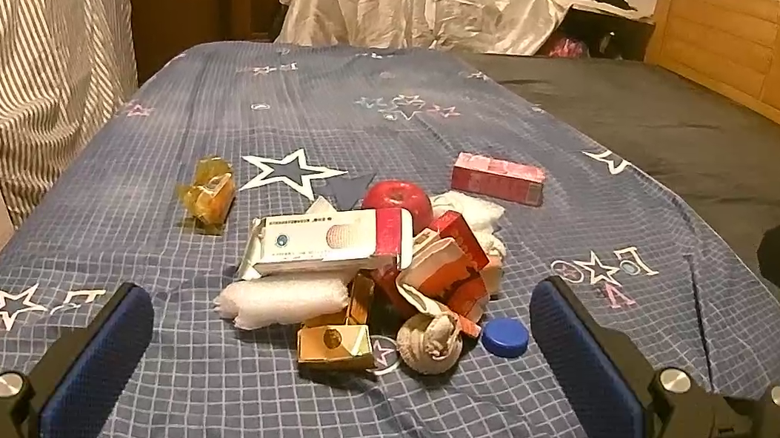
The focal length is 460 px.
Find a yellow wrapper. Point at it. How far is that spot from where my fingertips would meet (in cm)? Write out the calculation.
Where the fingertips would meet: at (342, 282), depth ≈ 13.1 cm
Yellow wrapper: at (210, 194), depth ≈ 47.5 cm
Ahead = object depth - fingertip depth = 47.5 - 13.1 = 34.4 cm
Right of the fingertips ≈ -14.2 cm
Down from the fingertips ≈ -0.2 cm
Total distance = √(ahead² + right² + down²) = √(34.4² + (-14.2)² + (-0.2)²) = 37.2 cm
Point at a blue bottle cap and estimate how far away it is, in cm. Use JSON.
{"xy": [505, 337], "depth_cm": 33.6}
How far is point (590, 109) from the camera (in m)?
1.003
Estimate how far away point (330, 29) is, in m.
1.649
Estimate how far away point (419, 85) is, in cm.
107.0
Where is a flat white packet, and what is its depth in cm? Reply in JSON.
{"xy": [331, 239], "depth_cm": 37.9}
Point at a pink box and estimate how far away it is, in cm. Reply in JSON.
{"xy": [499, 178], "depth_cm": 58.8}
